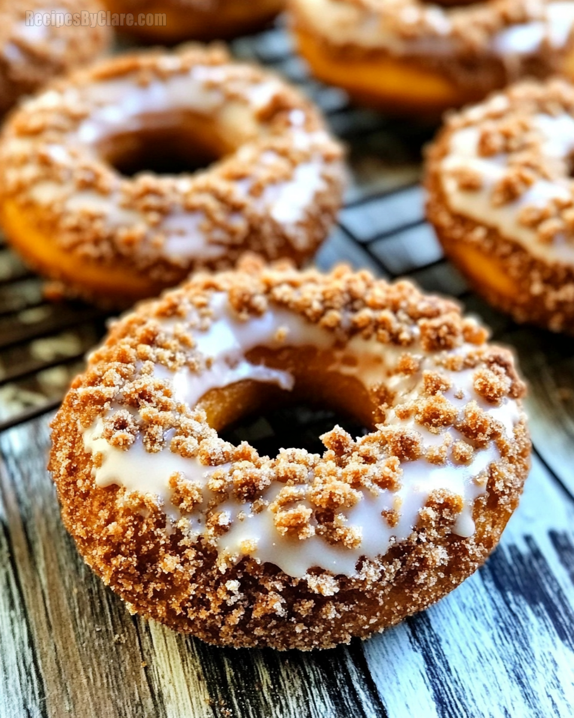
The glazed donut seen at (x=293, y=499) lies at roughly 222 millimetres from the camera.
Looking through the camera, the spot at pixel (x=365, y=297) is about 260 millimetres away.
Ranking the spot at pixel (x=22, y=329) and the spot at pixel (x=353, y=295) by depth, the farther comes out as the spot at pixel (x=22, y=329).
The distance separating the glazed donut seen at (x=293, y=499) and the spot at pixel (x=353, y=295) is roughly 56 millimetres.
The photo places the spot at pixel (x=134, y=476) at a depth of 225 millimetres.
